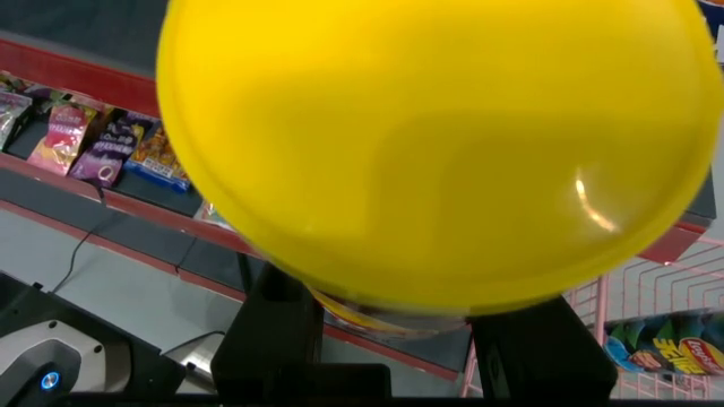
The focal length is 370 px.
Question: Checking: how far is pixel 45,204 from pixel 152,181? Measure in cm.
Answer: 76.8 centimetres

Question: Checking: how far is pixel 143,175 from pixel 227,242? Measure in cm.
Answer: 23.2 centimetres

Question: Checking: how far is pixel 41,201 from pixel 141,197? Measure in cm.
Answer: 77.6 centimetres

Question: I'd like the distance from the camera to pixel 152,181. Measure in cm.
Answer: 78.0 centimetres

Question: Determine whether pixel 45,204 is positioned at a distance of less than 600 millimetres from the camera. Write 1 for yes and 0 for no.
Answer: 0

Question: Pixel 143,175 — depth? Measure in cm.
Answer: 78.0 centimetres

